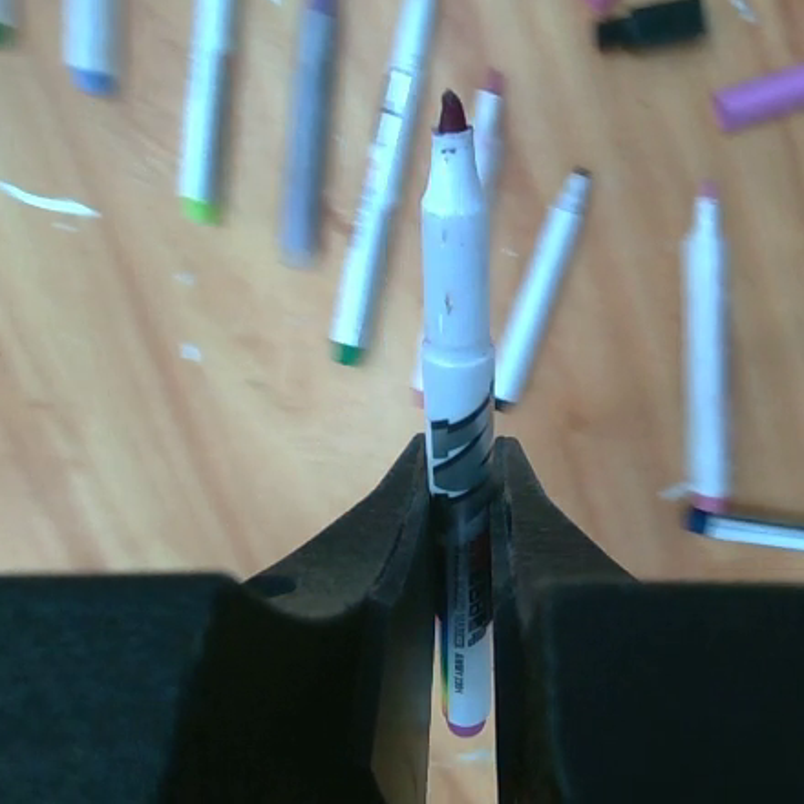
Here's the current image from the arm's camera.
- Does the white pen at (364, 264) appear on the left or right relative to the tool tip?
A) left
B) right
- A
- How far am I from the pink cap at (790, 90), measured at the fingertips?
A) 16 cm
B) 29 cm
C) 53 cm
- A
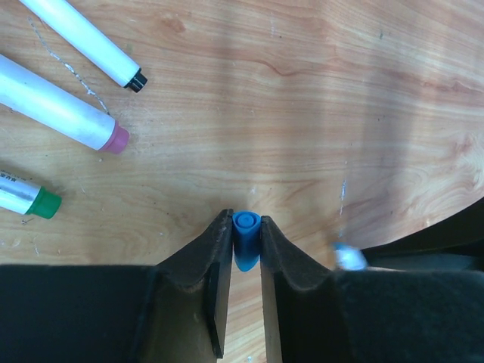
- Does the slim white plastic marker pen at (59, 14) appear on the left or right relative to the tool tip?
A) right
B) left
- B
